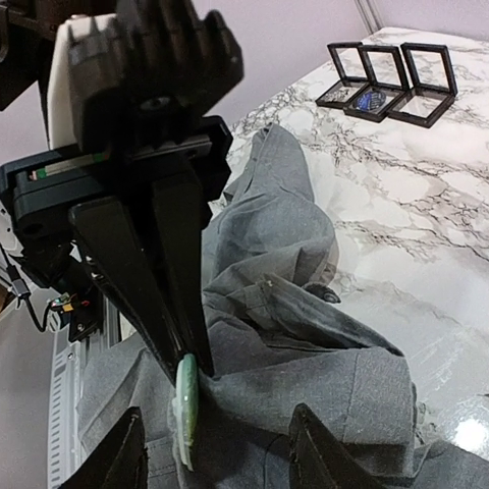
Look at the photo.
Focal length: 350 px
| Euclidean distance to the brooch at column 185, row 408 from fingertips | 1.8 cm. |
